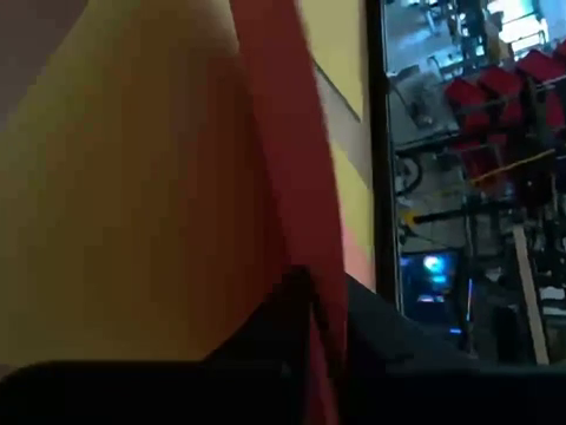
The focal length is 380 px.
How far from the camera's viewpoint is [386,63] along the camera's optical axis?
1.596ft

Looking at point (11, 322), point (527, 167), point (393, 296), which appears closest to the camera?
point (11, 322)

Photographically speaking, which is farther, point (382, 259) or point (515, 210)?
point (515, 210)

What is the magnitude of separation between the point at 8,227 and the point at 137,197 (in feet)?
0.17

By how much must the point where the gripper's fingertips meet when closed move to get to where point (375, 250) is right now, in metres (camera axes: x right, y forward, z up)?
(0.089, 0.298, -0.021)

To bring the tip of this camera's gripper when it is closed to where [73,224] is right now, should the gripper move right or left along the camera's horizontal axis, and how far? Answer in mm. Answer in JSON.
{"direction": "left", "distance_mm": 89}

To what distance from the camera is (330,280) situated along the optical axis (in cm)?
9.1

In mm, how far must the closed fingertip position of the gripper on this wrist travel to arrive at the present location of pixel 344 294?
27

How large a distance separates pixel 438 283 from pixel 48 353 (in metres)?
2.03

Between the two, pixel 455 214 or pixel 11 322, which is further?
pixel 455 214

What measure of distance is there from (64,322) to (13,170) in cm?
5.7

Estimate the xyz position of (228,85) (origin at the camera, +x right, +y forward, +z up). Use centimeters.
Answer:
(-3.4, 23.6, 7.8)

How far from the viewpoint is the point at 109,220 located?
6.25 inches

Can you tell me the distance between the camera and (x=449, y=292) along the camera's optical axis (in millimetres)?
1897

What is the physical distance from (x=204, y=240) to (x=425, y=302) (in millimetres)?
1942

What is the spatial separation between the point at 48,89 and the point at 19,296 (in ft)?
0.26

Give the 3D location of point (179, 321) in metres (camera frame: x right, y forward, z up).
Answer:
(-0.049, 0.181, -0.052)

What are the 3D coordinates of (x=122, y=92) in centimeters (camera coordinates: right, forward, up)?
(-7.3, 17.3, 5.4)

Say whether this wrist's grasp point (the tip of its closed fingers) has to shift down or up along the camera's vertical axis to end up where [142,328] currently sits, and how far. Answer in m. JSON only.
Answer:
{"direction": "down", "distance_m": 0.031}

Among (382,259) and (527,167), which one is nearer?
(382,259)

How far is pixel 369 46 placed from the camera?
50.1 centimetres

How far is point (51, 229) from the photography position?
13.9cm

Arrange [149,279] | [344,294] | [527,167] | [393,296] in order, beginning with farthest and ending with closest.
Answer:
[527,167] > [393,296] > [149,279] > [344,294]

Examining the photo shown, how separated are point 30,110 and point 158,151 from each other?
58mm

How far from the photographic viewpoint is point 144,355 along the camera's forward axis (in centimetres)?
16.3

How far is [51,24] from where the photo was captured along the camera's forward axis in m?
0.15

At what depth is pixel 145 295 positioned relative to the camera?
0.17 metres
